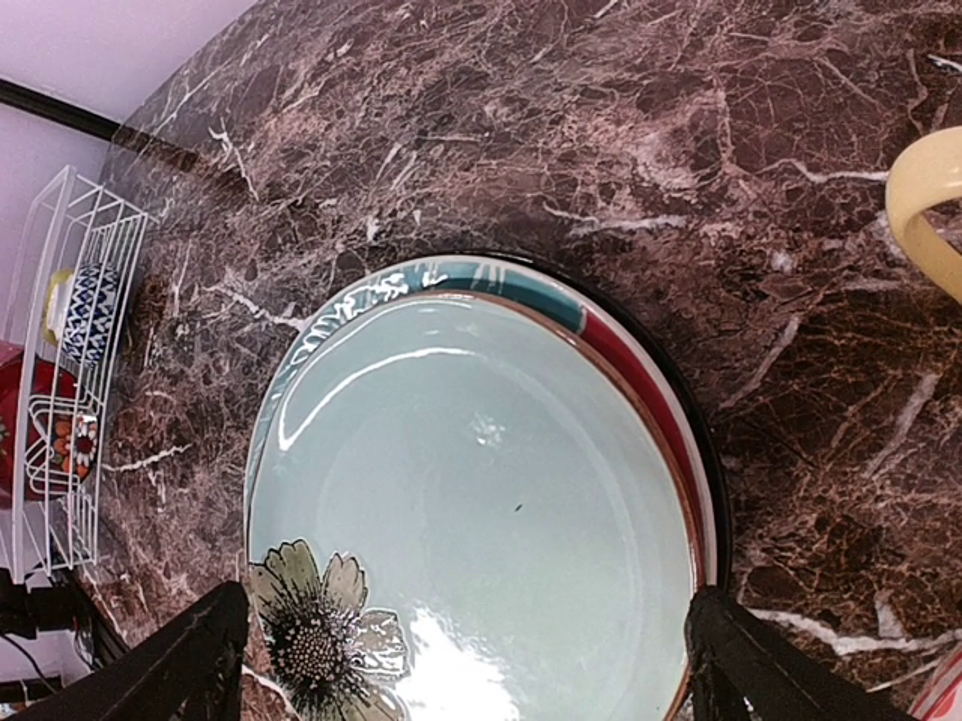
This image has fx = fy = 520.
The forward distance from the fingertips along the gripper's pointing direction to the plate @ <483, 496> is 0.070 m.
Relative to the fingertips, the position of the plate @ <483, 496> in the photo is higher.
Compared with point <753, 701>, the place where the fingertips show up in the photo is higher.
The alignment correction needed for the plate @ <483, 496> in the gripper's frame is 0.005 m to the right and 0.026 m down.
